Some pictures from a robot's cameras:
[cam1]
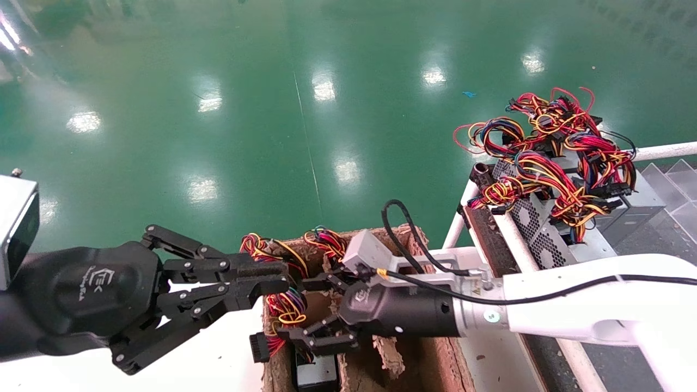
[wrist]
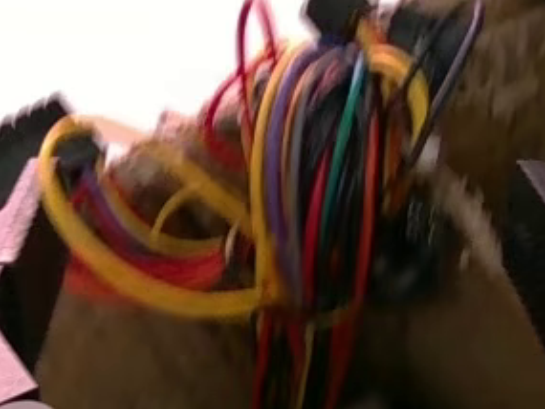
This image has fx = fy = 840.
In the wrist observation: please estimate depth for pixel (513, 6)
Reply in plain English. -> The depth is 8.2 inches.
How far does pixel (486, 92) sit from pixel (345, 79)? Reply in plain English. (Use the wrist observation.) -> The distance is about 2.7 inches.
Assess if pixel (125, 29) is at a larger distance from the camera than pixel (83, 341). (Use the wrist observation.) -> yes
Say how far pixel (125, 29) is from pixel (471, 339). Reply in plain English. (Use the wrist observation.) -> 19.1 inches
